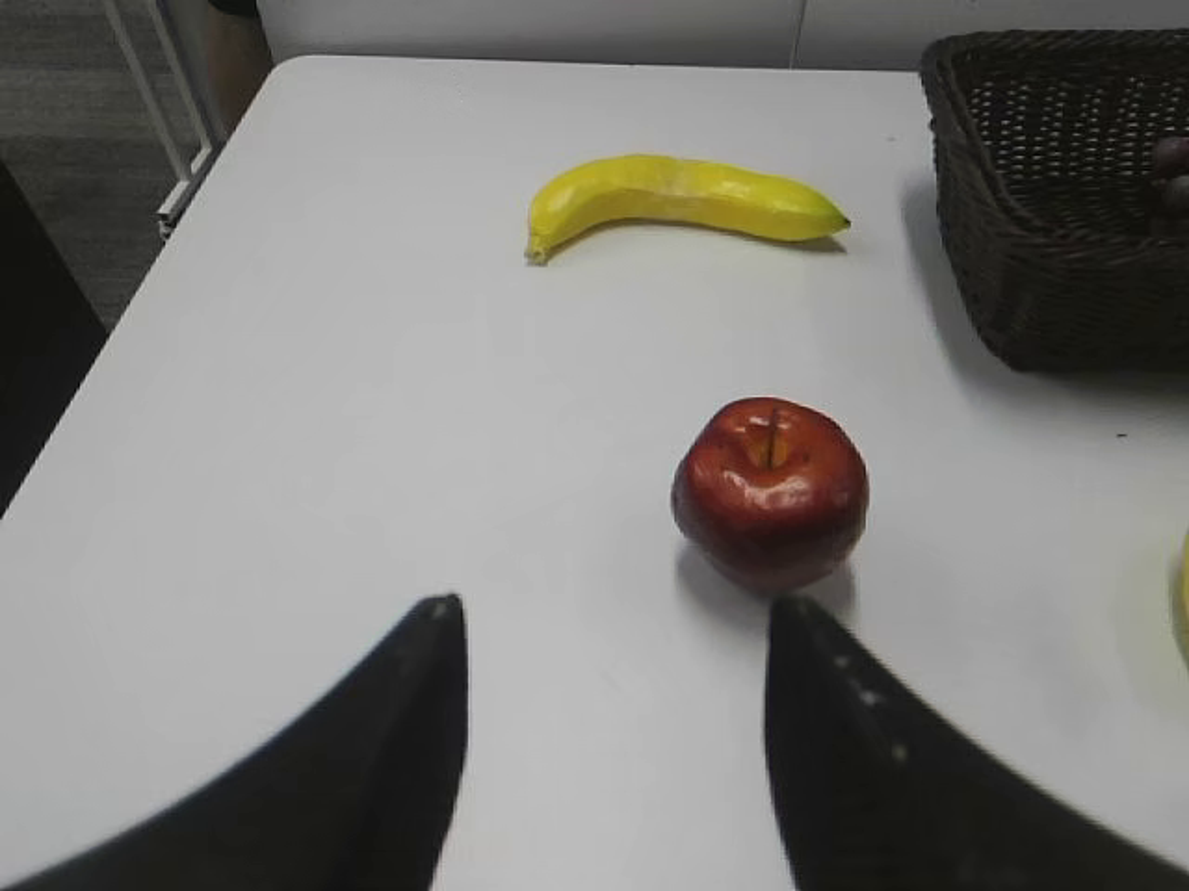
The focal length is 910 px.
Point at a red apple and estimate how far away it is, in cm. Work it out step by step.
Pixel: (770, 490)
Edge pixels: (705, 425), (842, 561)
Size in the image = √((842 − 705)² + (561 − 425)²) = 193 px
Physical size ≈ 7.2 cm
Distance = focal length × physical size / size in the image = 910 × 7.2 / 193 = 33.9 cm
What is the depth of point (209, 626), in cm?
37.4
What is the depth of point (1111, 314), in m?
0.41
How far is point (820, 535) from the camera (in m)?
0.33
